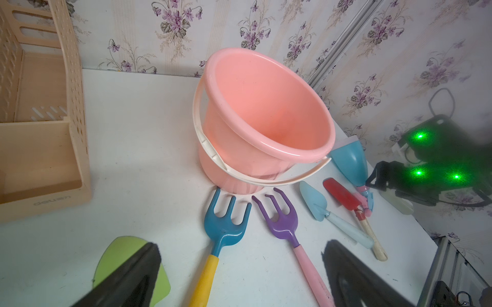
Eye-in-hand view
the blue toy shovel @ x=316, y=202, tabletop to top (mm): 32
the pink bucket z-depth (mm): 389
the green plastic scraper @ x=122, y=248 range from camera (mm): 232
